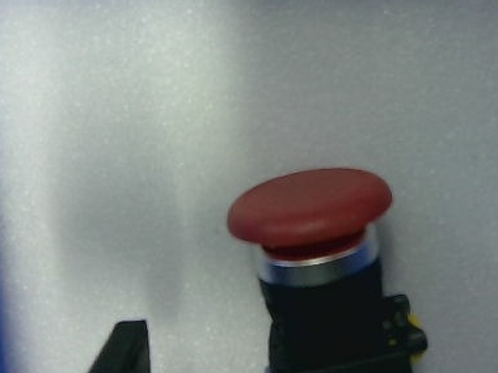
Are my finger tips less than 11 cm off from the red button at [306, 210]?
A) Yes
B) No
A)
